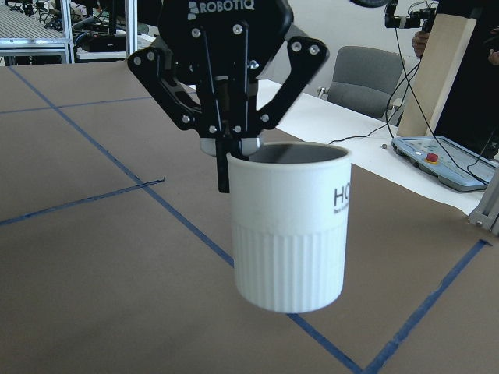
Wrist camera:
Tell me if the cup seen at [290, 192] would slide into a 0.03 meters opening without touching the sides. Yes or no? No
How far away from the viewer does the cup seen at [290, 192] sit? [metres] 0.208
how long is the cup seen at [290, 192]
[metres] 0.114
